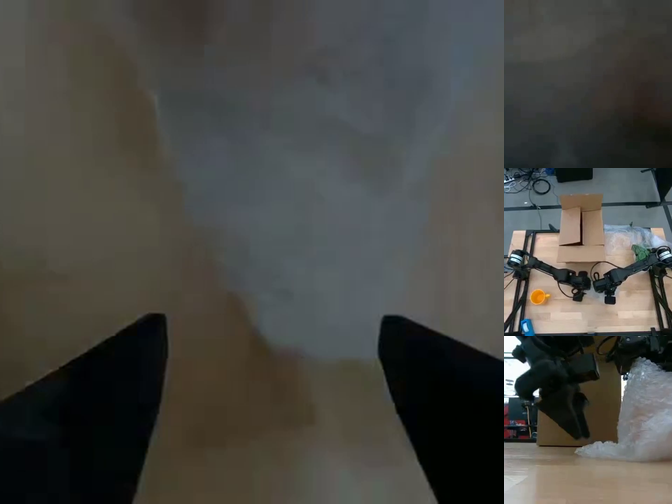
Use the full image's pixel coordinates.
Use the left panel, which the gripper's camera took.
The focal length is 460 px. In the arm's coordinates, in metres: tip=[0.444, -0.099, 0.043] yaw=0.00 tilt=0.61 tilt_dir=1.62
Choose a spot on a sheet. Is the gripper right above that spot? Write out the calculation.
Sheet: at (311, 196)
Going straight down, the gripper lands at: (267, 344)
Offset right in the image ~ 0.015 m
Offset up in the image ~ 0.047 m
Image right, in the arm's axes = (cos(yaw), sin(yaw)) = (cos(0.00), sin(0.00)) = (1.000, 0.000)
Image up, in the arm's axes = (-sin(yaw), cos(yaw)) = (0.000, 1.000)
Move = offset right * image right + offset up * image up = 0.015 * (1.000, 0.000) + 0.047 * (0.000, 1.000) = (0.015, 0.047) m
New position = tip + move = (0.444, -0.099) + (0.015, 0.047) = (0.459, -0.052) m
Distance to move = sqrt(0.015**2 + 0.047**2) = 0.049 m
Lined up (within 0.02 m)? 0.049 >= 0.02, so no
